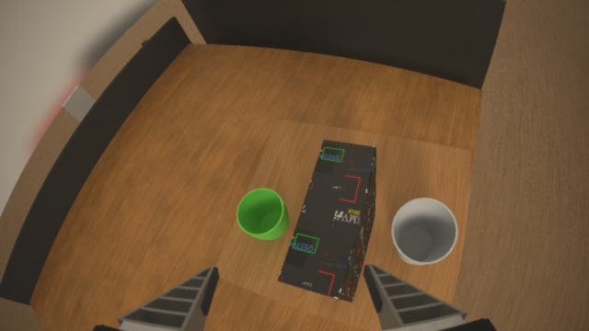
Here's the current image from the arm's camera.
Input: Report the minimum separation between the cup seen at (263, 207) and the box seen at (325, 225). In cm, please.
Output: 7.2 cm
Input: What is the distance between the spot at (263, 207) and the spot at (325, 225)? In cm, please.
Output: 25.6 cm
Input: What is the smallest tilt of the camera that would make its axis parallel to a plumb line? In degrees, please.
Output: 33°
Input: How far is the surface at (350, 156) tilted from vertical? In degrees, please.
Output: 90°
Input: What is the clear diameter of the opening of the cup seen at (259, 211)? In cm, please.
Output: 7.3 cm
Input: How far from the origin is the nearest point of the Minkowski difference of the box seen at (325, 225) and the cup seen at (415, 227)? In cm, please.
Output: 3.0 cm
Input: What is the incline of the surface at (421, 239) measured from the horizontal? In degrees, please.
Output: 0°
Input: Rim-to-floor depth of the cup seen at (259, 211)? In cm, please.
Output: 6.9 cm
